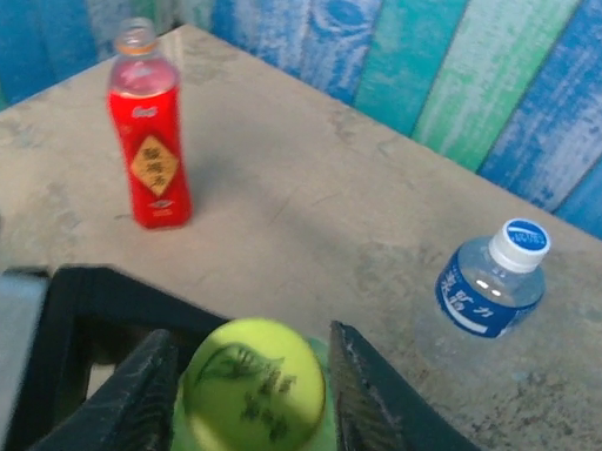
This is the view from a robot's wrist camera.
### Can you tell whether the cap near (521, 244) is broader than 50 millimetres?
No.

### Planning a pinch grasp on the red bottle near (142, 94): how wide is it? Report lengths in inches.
Just about 2.1 inches.

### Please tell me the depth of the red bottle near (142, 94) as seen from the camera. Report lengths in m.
0.357 metres or so.

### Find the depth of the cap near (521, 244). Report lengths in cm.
I'd say 29.1 centimetres.

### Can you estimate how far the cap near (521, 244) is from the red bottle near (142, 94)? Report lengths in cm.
About 28.6 centimetres.

